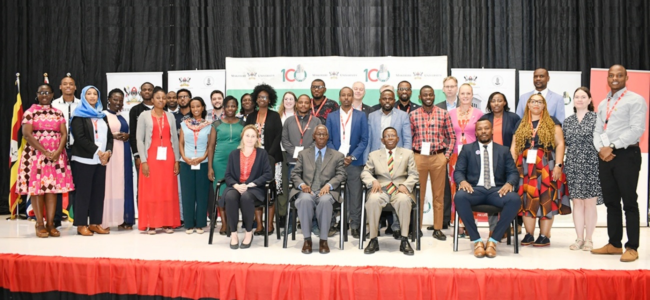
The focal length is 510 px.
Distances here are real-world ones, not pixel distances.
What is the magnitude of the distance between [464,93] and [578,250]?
1876 mm

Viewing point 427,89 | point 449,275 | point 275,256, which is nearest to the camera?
point 449,275

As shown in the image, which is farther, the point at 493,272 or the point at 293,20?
the point at 293,20

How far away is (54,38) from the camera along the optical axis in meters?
7.60

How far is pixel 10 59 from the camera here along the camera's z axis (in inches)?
302

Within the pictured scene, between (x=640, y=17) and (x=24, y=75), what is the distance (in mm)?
8790

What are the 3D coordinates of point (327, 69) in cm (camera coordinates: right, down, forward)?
(3, -104, 662)

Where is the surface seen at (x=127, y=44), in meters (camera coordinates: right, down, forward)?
(-2.86, -1.53, 7.44)

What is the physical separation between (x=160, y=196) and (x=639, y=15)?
6537mm

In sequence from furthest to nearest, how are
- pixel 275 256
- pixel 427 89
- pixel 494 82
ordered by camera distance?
pixel 494 82 → pixel 427 89 → pixel 275 256

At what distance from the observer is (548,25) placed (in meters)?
6.86

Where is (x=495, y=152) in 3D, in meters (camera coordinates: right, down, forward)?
(1.54, 0.02, 4.63)

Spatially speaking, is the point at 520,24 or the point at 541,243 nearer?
the point at 541,243

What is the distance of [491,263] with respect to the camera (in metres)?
4.02

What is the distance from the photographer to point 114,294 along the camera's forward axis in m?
3.88

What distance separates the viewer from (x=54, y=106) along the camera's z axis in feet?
19.1

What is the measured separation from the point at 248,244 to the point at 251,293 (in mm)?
1044

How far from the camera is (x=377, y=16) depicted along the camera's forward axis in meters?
7.06

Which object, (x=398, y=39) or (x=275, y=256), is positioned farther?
(x=398, y=39)

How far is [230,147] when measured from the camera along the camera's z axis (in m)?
5.45

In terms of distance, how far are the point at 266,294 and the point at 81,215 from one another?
2.73 metres

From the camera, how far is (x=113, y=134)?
5.56 m

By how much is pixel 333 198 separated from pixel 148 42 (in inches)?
169
